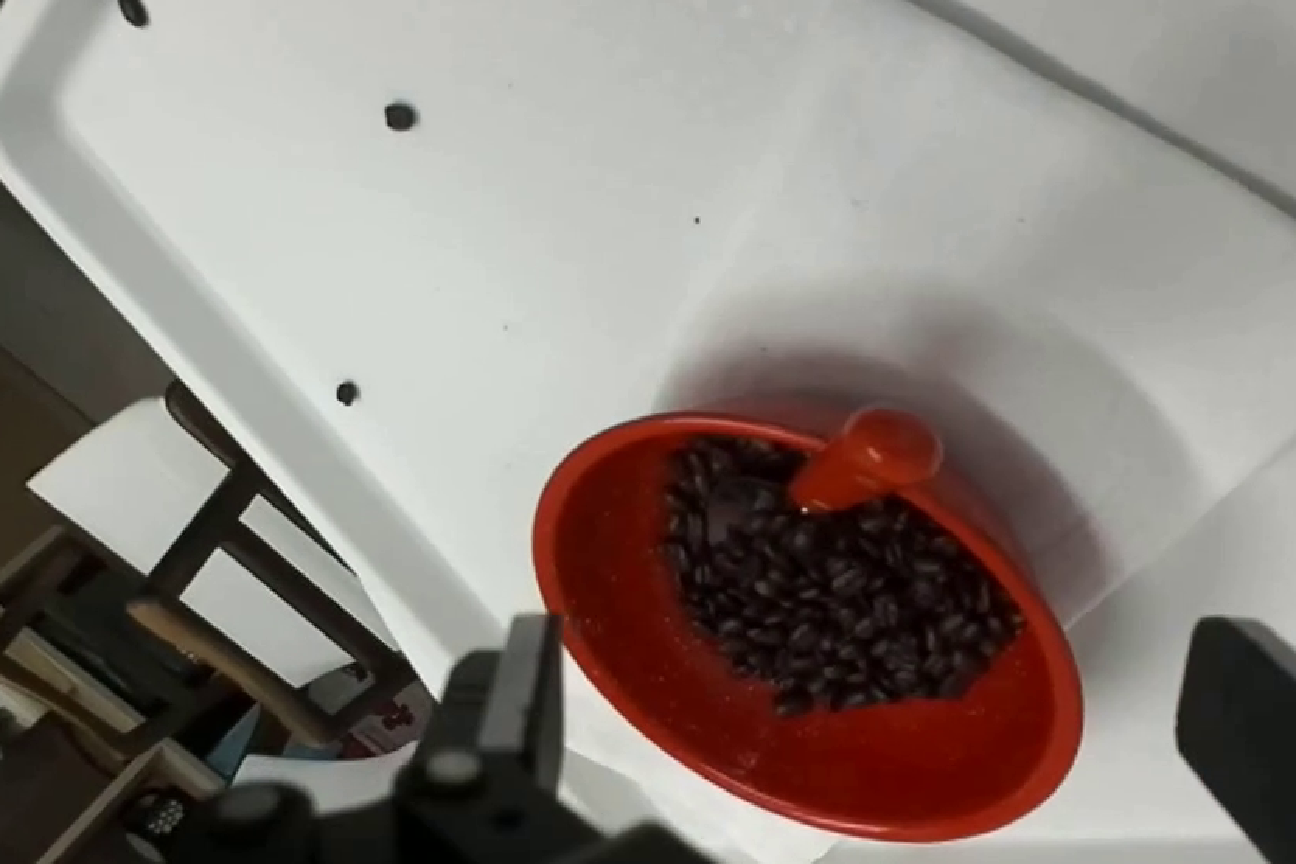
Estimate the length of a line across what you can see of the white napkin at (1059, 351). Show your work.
Actual size ≈ 13.8 cm
Edge pixels: (767, 190), (1262, 464)
Size in the image = √((1262 − 767)² + (464 − 190)²) = 566 px
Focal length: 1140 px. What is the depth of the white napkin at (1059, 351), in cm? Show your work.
Distance from the camera = focal length × actual size ÷ size in the image = 1140 × 13.8 ÷ 566 = 27.8 cm
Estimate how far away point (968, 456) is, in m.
0.308
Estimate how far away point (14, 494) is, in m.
1.771
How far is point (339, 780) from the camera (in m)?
1.260
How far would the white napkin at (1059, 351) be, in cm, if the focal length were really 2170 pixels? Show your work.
Distance from the camera = focal length × actual size ÷ size in the image = 2170 × 13.8 ÷ 566 = 52.9 cm
